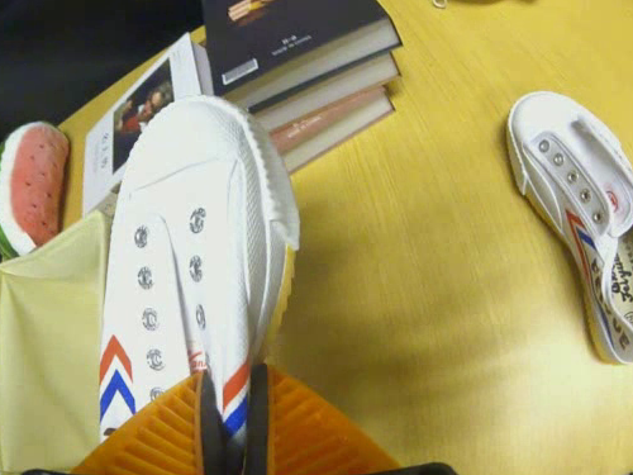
**Question:** When you look at this picture and think about how far things are from the camera, which would you say is nearer, the watermelon slice toy at (27, 186) or the yellow wooden table at (466, 270)?
a) the watermelon slice toy b) the yellow wooden table
**Answer:** b)

**Question:** Please tell me the depth of the pale yellow storage box at (44, 345) as seen from the camera.
a) 33.7 cm b) 23.9 cm
**Answer:** a)

**Question:** which of the point at (510, 209) and the point at (586, 279) does the camera see from farther away
a) the point at (510, 209) b) the point at (586, 279)
**Answer:** a)

**Question:** the camera and the point at (304, 186) more than 22 cm apart?
a) No b) Yes
**Answer:** b)

**Question:** How far does the camera sit from the point at (558, 69)?
a) 57.0 cm b) 33.4 cm c) 97.3 cm
**Answer:** b)

**Question:** What's the z-distance of the point at (523, 341) from the camera?
a) 42.8 cm b) 95.6 cm c) 28.6 cm d) 63.9 cm
**Answer:** c)

**Question:** Need depth of the point at (71, 374) from the camera.
a) 8.0 cm b) 35.1 cm c) 16.8 cm
**Answer:** b)

